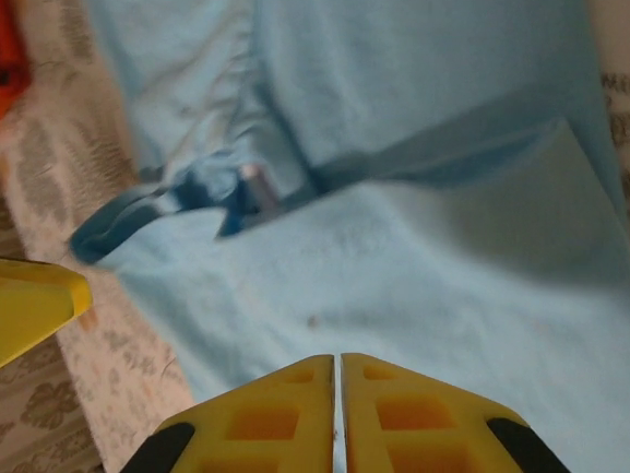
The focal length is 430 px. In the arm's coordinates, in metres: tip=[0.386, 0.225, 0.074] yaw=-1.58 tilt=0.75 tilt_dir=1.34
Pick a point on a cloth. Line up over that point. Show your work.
Cloth: at (439, 265)
Spot straight below the gripper: (453, 287)
Gap right in the image ≈ -0.003 m
Gap up in the image ≈ 0.007 m
Image right, in the arm's axes = (cos(yaw), sin(yaw)) = (cos(-1.58), sin(-1.58)) = (-0.009, -1.000)
Image up, in the arm's axes = (-sin(yaw), cos(yaw)) = (1.000, -0.009)
Move = gap right · image right + gap up · image up = -0.003 · (-0.009, -1.000) + 0.007 · (1.000, -0.009) = (0.007, 0.003) m
New position = tip + move = (0.386, 0.225) + (0.007, 0.003) = (0.393, 0.228) m
Length of the move = √(0.007² + 0.003²) = 0.008 m
Lined up to begin with (within 0.02 m)? 0.008 < 0.02, so yes
